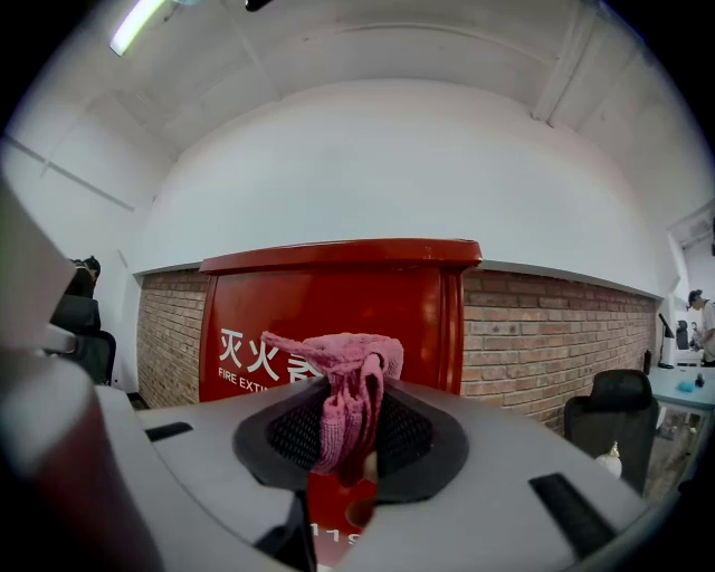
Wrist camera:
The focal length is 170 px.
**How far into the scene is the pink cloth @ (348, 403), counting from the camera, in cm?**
Depth: 8.2 cm.

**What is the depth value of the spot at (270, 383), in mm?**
153 mm, roughly.

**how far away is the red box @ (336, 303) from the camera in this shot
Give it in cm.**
The red box @ (336, 303) sits about 14.8 cm away.

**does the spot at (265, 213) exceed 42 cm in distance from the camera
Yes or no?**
Yes.

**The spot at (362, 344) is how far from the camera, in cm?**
Approximately 10.5 cm.

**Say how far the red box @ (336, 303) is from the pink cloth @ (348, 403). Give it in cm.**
They're about 8.4 cm apart.

